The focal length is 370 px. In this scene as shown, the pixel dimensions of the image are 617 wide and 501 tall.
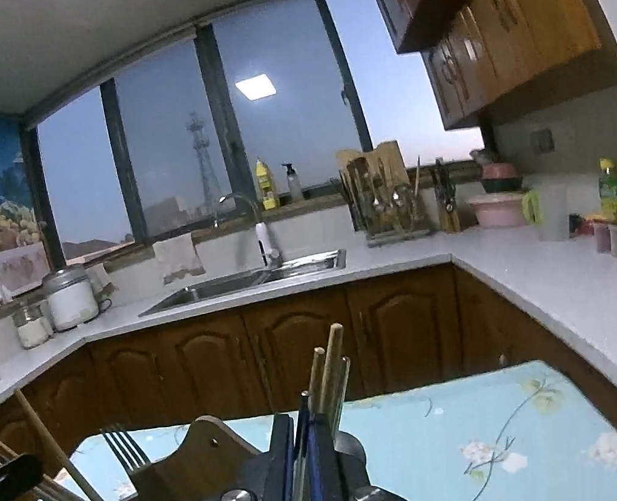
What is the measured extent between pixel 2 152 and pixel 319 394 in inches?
101.70

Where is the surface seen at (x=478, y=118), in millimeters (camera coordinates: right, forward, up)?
(714, 1414, 597)

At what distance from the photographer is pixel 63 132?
6.462 feet

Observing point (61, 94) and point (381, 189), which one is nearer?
point (381, 189)

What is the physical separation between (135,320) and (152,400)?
12.98 inches

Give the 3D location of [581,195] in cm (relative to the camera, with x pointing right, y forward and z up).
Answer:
(94.9, 105.0, 24.9)

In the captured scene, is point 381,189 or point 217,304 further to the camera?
point 381,189

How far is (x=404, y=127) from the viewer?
1.784 m

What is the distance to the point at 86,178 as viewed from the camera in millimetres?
1994

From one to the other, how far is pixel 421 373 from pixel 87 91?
2384mm

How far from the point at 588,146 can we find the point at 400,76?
1057 mm

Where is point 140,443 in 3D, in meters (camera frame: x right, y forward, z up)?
(-0.267, 0.486, -0.294)

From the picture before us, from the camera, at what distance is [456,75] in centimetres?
131.1

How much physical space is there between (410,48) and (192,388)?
177.4cm

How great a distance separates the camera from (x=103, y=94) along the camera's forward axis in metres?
1.923

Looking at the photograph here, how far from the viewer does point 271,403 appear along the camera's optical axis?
1258 millimetres

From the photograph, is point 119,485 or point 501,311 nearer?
point 119,485

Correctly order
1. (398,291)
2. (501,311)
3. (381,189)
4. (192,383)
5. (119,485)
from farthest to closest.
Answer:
(381,189), (192,383), (398,291), (501,311), (119,485)

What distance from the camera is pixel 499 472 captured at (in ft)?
0.937

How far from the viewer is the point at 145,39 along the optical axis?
1.806 meters

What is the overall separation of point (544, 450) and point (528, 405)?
0.287ft

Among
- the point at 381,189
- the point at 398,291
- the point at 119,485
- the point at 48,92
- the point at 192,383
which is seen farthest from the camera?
the point at 48,92

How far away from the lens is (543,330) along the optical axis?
0.537 meters
